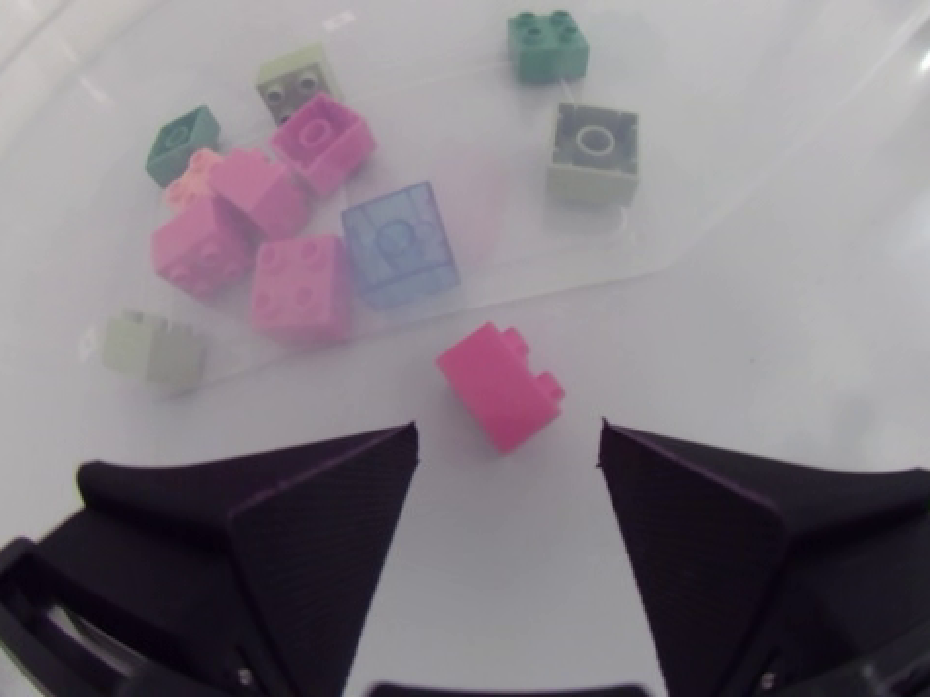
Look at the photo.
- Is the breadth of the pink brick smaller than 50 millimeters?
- yes
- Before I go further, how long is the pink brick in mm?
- ~30 millimeters
